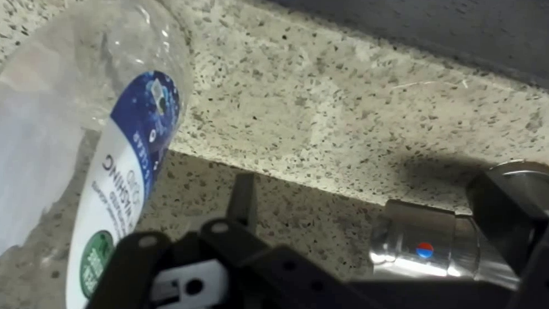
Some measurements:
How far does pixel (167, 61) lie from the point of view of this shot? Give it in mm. ~206mm
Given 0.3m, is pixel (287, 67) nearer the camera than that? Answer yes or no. Yes
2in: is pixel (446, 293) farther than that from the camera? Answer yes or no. Yes
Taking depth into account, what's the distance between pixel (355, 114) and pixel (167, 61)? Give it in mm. ~108mm
